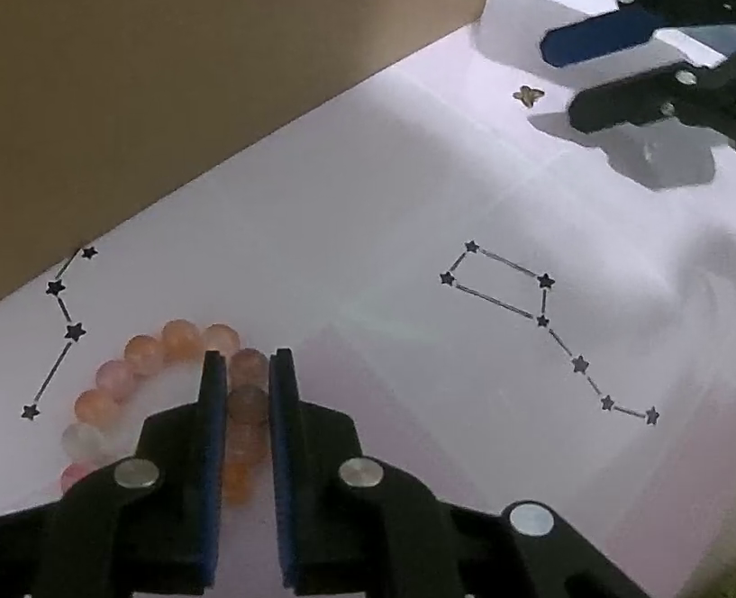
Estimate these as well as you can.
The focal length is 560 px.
In camera coordinates, pixel 62,546 has a depth of 5.8cm.
Measured in 3D, the distance from pixel 62,546 to pixel 184,585 is 1.7cm.
A string stretched from pixel 420,458 to pixel 358,284 would measure 5.2cm.
The distance from pixel 163,444 to pixel 540,213 is 14.6cm.
